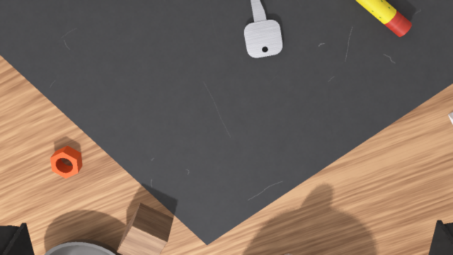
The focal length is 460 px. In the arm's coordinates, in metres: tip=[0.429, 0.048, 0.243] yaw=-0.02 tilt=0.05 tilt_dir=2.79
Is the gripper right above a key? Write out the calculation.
Key: pixel (262, 33)
Going straight down, the gripper lands at: (245, 24)
Gap right in the picture ≈ 0.010 m
Gap up in the picture ≈ -0.006 m
Picture right, in the arm's axes = (cos(yaw), sin(yaw)) = (cos(-0.02), sin(-0.02)) = (1.000, -0.020)
Picture up, in the arm's axes = (-sin(yaw), cos(yaw)) = (0.020, 1.000)
Move = gap right · picture right + gap up · picture up = 0.010 · (1.000, -0.020) + (-0.006) · (0.020, 1.000) = (0.010, -0.006) m
Goal = tip + move = (0.429, 0.048) + (0.010, -0.006) = (0.439, 0.042) m
Length of the move = √(0.010² + (-0.006)²) = 0.012 m
Lined up (within 0.02 m)? 0.012 < 0.02, so yes
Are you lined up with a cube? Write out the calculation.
Cube: pixel (146, 232)
Going straight down, the gripper lands at: (245, 24)
Gap right in the picture ≈ -0.071 m
Gap up in the picture ≈ -0.145 m
Picture right, in the arm's axes = (cos(yaw), sin(yaw)) = (cos(-0.02), sin(-0.02)) = (1.000, -0.020)
Picture up, in the arm's axes = (-sin(yaw), cos(yaw)) = (0.020, 1.000)
Move = gap right · picture right + gap up · picture up = -0.071 · (1.000, -0.020) + (-0.145) · (0.020, 1.000) = (-0.074, -0.144) m
Goal = tip + move = (0.429, 0.048) + (-0.074, -0.144) = (0.355, -0.096) m
Length of the move = √((-0.074)² + (-0.144)²) = 0.162 m
Lined up (within 0.02 m)? 0.162 ≥ 0.02, so no
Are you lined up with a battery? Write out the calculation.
Battery: pixel (387, 15)
Going straight down, the gripper lands at: (245, 24)
Gap right in the picture ≈ 0.084 m
Gap up in the picture ≈ 0.007 m
Picture right, in the arm's axes = (cos(yaw), sin(yaw)) = (cos(-0.02), sin(-0.02)) = (1.000, -0.020)
Picture up, in the arm's axes = (-sin(yaw), cos(yaw)) = (0.020, 1.000)
Move = gap right · picture right + gap up · picture up = 0.084 · (1.000, -0.020) + 0.007 · (0.020, 1.000) = (0.084, 0.005) m
Goal = tip + move = (0.429, 0.048) + (0.084, 0.005) = (0.513, 0.053) m
Length of the move = √(0.084² + 0.005²) = 0.084 m
Lined up (within 0.02 m)? 0.084 ≥ 0.02, so no
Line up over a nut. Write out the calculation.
Nut: pixel (64, 168)
Going straight down, the gripper lands at: (245, 24)
Gap right in the picture ≈ -0.134 m
Gap up in the picture ≈ -0.107 m
Picture right, in the arm's axes = (cos(yaw), sin(yaw)) = (cos(-0.02), sin(-0.02)) = (1.000, -0.020)
Picture up, in the arm's axes = (-sin(yaw), cos(yaw)) = (0.020, 1.000)
Move = gap right · picture right + gap up · picture up = -0.134 · (1.000, -0.020) + (-0.107) · (0.020, 1.000) = (-0.136, -0.104) m
Goal = tip + move = (0.429, 0.048) + (-0.136, -0.104) = (0.293, -0.056) m
Length of the move = √((-0.136)² + (-0.104)²) = 0.171 m
Lined up before moving (within 0.02 m)? 0.171 ≥ 0.02, so no
